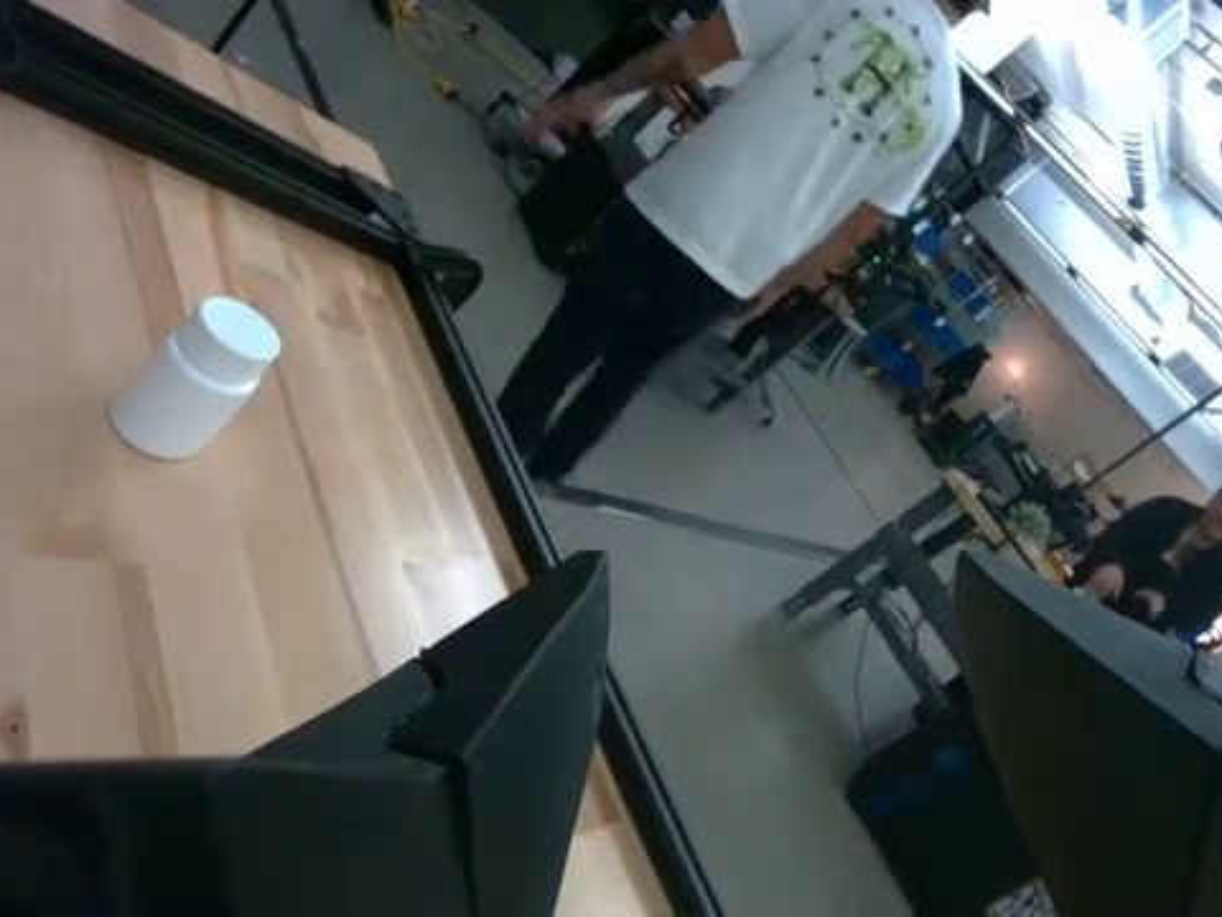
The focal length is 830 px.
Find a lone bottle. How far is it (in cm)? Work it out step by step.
Position in the image: (194, 375)
Edge pixels: (138, 452), (257, 308)
Span in the image = sqrt((257 - 138)^2 + (452 - 308)^2) = 187 px
Actual span ≈ 8.1 cm
Distance from the camera = focal length * actual span / span in the image = 830 * 8.1 / 187 = 36.0 cm
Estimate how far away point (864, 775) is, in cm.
269.5
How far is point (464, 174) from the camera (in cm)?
338.5
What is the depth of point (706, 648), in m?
2.550
